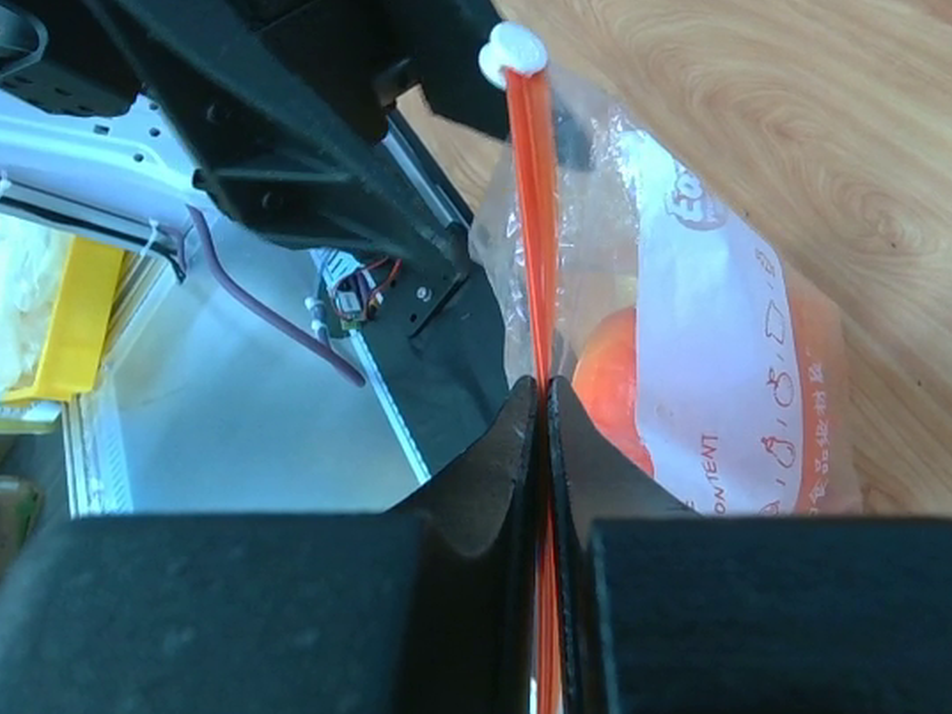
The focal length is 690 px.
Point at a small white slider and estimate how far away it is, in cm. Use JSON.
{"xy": [513, 48], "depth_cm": 17.7}
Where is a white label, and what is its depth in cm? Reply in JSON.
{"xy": [718, 364], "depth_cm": 18.9}
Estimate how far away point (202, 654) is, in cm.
3.0
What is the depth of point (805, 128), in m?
0.36
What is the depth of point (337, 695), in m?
0.03
